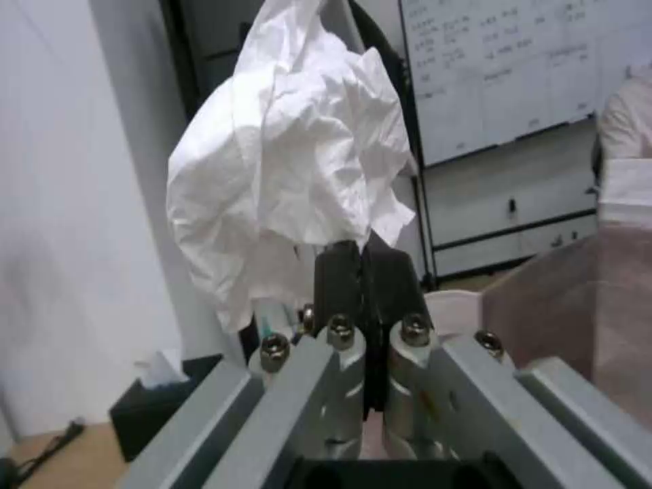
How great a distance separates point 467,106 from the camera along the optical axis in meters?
2.369

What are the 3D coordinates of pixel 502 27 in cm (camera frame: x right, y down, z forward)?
(118.3, -108.7, 220.2)

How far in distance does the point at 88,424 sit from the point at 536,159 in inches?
115.76

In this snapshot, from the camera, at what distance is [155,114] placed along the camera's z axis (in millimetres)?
747

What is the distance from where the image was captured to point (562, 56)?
2247 millimetres

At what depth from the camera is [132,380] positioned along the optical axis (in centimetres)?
79.7

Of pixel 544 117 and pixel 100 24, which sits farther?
pixel 544 117

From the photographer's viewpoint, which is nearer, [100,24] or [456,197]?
[100,24]

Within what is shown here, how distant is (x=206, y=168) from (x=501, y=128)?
8.728 feet

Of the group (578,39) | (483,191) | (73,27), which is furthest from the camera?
(483,191)

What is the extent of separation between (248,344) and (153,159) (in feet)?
1.356

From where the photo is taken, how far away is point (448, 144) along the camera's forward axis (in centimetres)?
244.0

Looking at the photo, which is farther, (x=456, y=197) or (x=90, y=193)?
(x=456, y=197)

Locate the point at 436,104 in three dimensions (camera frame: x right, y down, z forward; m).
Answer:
(0.794, -0.756, 2.387)

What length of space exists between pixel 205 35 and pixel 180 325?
0.515 metres

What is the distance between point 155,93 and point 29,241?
1.248 feet

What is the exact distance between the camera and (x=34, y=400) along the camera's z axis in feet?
2.785

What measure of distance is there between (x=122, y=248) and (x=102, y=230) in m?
0.052

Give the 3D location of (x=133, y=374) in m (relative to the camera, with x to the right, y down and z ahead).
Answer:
(-0.465, 0.237, 0.793)

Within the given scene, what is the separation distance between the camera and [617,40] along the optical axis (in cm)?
219.7

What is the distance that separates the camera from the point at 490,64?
7.465ft

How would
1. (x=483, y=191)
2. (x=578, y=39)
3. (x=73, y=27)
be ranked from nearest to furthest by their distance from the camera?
1. (x=73, y=27)
2. (x=578, y=39)
3. (x=483, y=191)

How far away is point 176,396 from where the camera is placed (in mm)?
661
